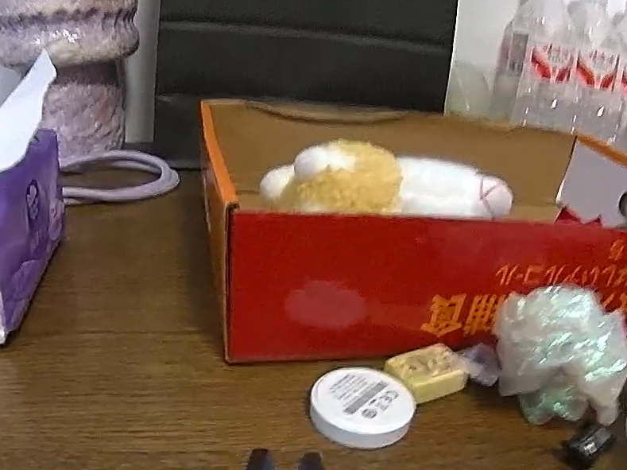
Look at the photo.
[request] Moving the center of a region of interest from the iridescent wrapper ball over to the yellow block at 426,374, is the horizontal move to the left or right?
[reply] left
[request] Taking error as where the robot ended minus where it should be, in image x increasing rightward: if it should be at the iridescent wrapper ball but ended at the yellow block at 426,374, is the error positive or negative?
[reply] negative
